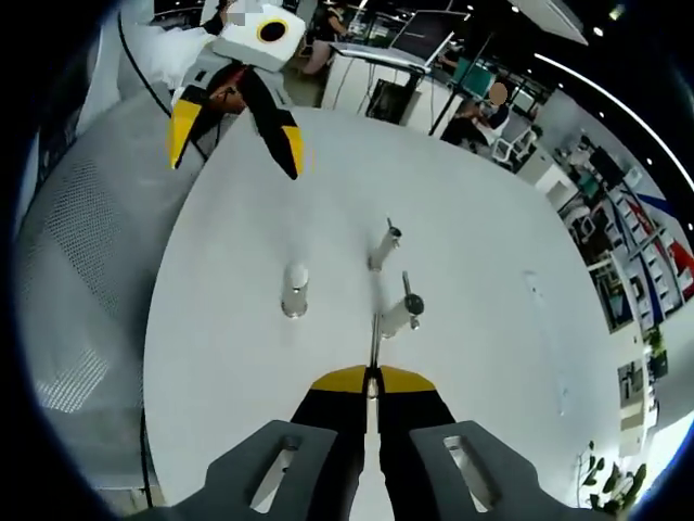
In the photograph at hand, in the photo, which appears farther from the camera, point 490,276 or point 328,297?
point 490,276

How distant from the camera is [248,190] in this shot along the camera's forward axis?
0.272 metres

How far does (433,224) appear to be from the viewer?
34.5 centimetres

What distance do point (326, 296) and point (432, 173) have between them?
0.356m

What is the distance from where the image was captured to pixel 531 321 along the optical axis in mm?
309

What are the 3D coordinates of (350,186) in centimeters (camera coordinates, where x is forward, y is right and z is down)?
(33.3, -1.5, -11.9)

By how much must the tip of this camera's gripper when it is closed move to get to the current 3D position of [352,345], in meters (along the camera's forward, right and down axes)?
(0.087, -0.012, 0.016)

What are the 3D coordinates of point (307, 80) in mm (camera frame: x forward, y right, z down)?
(2318, -728, -2503)

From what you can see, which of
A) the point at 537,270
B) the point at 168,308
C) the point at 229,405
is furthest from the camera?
the point at 537,270

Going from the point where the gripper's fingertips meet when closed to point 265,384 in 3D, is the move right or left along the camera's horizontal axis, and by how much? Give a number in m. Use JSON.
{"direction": "left", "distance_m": 0.087}

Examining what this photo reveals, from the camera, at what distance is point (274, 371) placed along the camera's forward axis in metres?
0.177

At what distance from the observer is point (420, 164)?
442 millimetres

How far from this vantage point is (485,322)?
0.275 meters

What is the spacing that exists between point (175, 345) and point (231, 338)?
0.062 m

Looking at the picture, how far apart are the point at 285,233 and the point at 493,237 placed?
14.60 inches

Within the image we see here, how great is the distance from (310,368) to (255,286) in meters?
0.097

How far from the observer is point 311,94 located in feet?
7.102

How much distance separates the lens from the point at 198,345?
0.534ft

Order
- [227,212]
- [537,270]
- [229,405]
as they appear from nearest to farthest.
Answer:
[229,405] < [227,212] < [537,270]

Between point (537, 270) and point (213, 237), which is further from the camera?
point (537, 270)

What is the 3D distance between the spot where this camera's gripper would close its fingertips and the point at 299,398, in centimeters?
9.1

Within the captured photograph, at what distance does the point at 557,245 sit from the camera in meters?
0.531

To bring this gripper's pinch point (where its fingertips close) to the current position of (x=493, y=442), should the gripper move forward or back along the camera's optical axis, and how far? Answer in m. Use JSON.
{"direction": "back", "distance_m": 0.082}

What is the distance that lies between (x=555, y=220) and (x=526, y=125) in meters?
2.134

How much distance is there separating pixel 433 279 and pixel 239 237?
9.53 inches

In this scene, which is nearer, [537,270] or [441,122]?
[537,270]

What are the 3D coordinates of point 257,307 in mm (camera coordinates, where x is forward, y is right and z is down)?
(202, -99, 41)
